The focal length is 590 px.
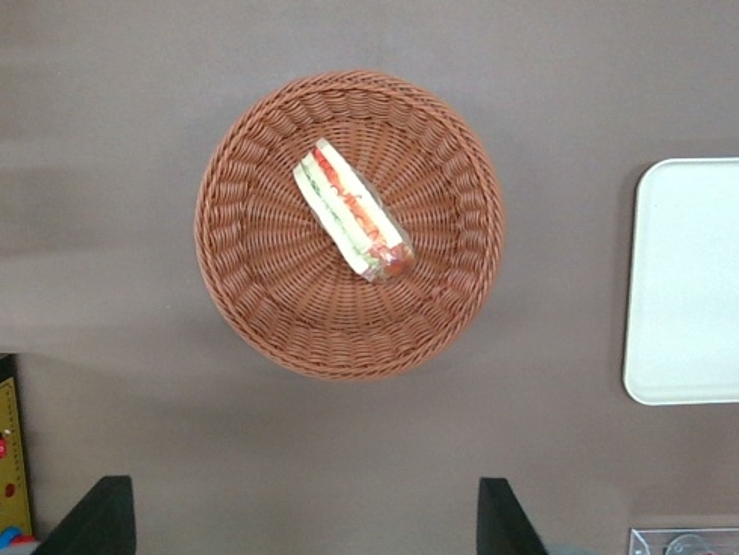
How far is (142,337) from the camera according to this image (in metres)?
0.624

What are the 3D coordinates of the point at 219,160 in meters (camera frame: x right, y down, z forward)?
(-0.140, -0.108, 0.543)

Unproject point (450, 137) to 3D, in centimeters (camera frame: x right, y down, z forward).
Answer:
(7.5, -13.0, 55.3)

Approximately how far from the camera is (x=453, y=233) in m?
0.601

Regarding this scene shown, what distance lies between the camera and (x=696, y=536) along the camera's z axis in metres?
0.685

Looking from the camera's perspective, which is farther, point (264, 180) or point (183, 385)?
point (183, 385)

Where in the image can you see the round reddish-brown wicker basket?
(229, 263)

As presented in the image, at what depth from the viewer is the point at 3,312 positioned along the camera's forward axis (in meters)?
0.614

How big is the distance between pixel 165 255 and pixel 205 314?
0.246ft

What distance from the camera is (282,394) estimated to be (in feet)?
2.103

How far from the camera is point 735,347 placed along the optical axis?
64.8cm

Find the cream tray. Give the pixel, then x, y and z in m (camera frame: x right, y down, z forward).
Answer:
(733, 281), at (0.390, 0.004, 0.634)

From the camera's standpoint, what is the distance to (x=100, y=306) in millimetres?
617

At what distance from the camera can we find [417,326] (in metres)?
0.603

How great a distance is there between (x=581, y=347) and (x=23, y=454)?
2.083 ft

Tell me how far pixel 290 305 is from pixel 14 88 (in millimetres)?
349

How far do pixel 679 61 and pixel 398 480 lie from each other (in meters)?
0.530

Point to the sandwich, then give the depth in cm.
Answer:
(350,213), 50.9 cm

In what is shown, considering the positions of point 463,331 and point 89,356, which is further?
point 89,356

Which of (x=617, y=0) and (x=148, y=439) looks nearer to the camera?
(x=617, y=0)
